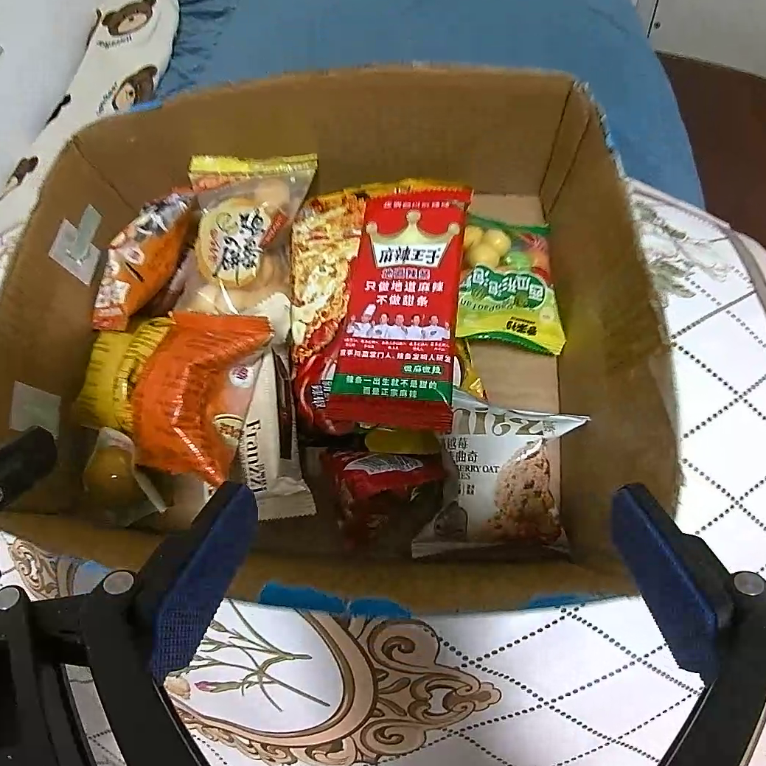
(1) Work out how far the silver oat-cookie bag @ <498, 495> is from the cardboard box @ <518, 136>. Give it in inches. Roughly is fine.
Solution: 9 inches
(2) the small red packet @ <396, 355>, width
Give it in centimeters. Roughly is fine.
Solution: 6 centimeters
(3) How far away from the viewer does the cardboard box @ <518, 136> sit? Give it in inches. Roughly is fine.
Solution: 11 inches
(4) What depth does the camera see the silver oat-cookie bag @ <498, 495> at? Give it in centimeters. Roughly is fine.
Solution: 24 centimeters
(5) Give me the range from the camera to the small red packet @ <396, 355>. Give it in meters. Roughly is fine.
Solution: 0.25 meters
